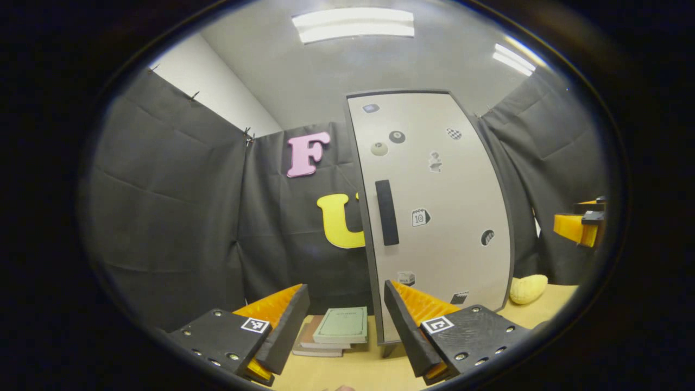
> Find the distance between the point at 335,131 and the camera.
1113 millimeters.
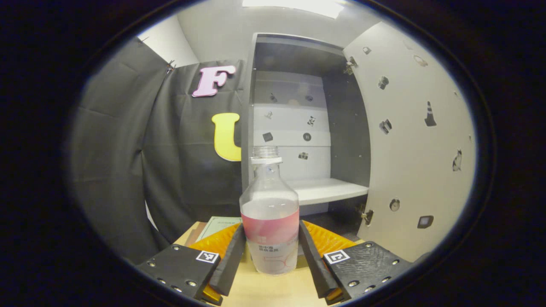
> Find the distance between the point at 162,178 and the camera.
667 millimeters.
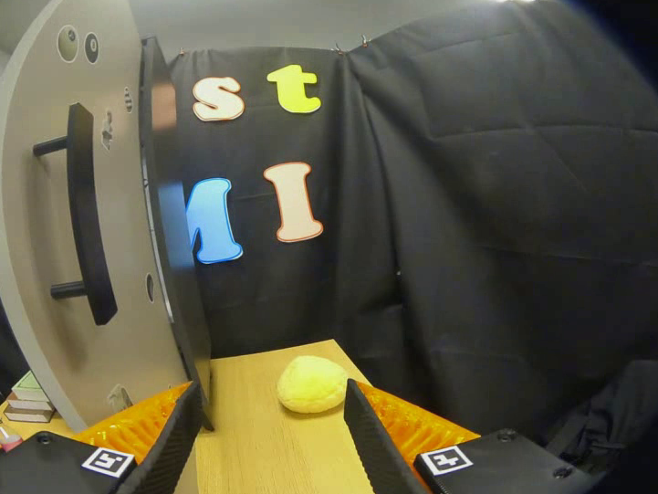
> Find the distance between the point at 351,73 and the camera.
939 millimeters.
